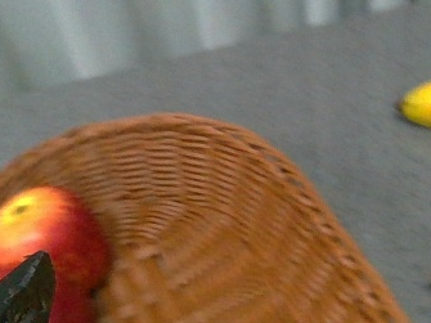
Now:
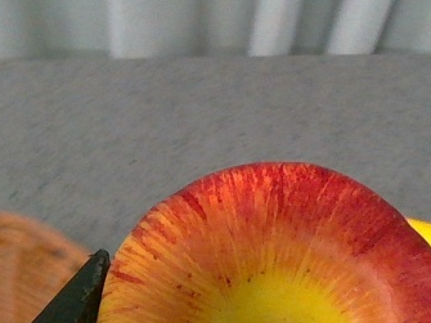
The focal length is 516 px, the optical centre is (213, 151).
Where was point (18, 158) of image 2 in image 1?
hidden
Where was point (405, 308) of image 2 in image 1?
moved
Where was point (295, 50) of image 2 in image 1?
[343, 17]
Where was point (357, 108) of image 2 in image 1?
[401, 40]
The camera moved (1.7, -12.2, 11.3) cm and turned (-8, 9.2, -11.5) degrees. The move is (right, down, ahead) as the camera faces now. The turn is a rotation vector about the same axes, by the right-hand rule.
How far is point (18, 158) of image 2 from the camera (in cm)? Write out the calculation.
Match in image 1: hidden, so can't triangulate
Depth ~ 35.1 cm
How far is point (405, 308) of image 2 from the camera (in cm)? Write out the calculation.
Match in image 1: it moved, so can't triangulate
Depth ~ 7.4 cm
